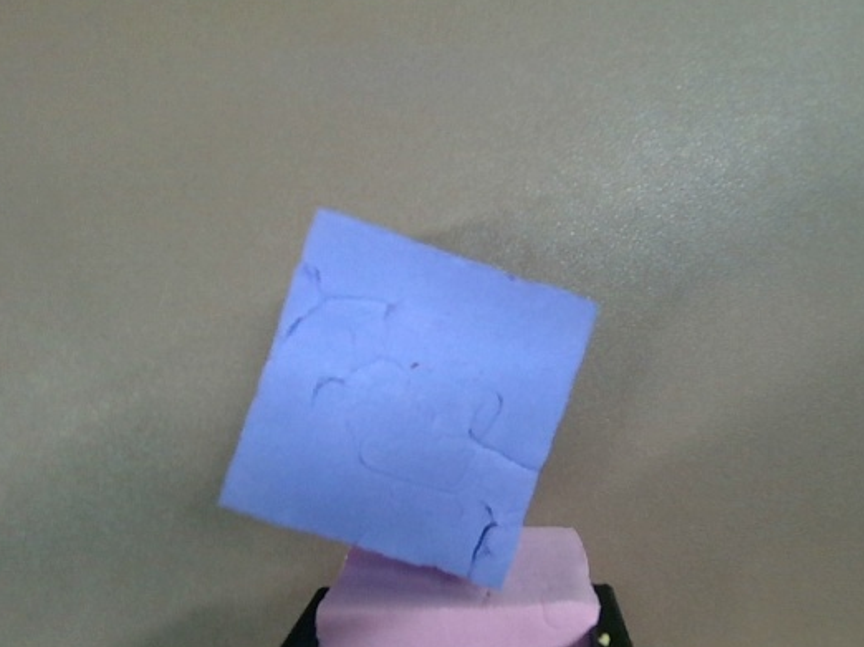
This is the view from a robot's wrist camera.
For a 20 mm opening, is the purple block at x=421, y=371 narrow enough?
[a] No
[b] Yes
a
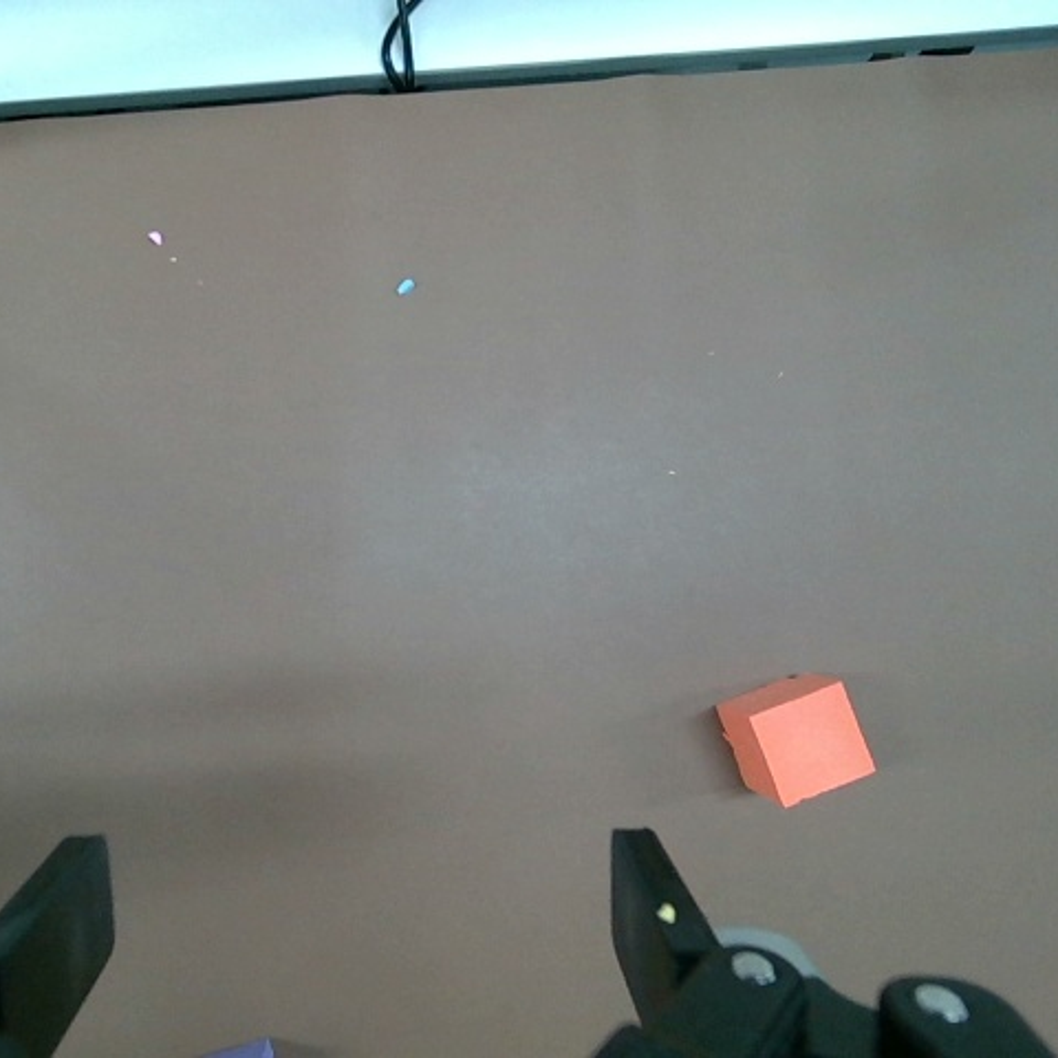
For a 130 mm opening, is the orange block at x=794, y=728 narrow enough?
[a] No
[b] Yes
b
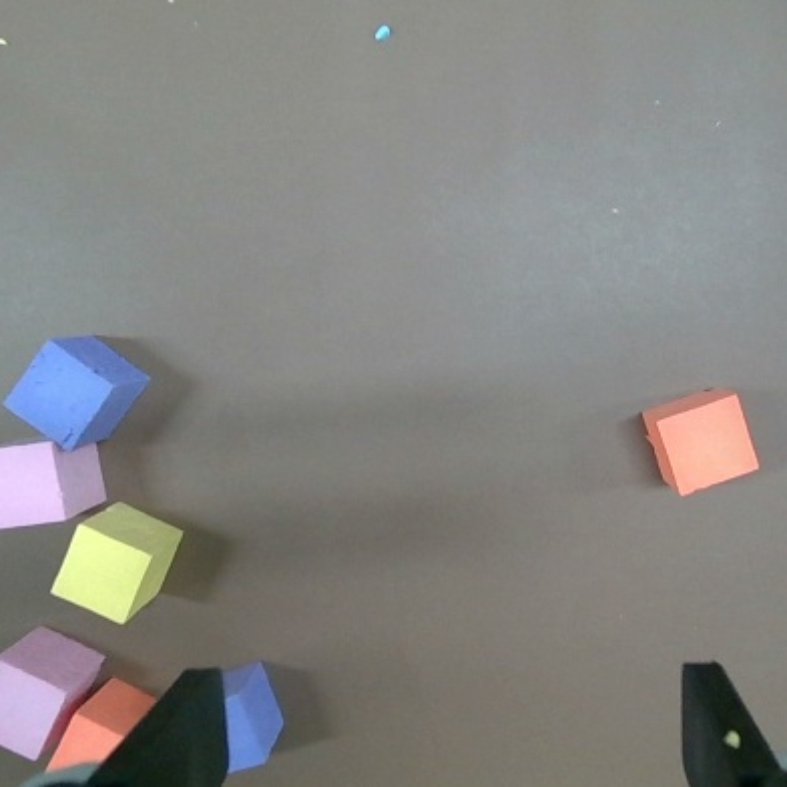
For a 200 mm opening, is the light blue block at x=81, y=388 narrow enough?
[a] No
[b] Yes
b
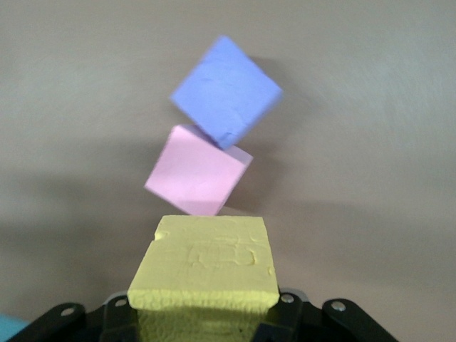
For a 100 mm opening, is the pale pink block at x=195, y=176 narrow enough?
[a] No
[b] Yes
b
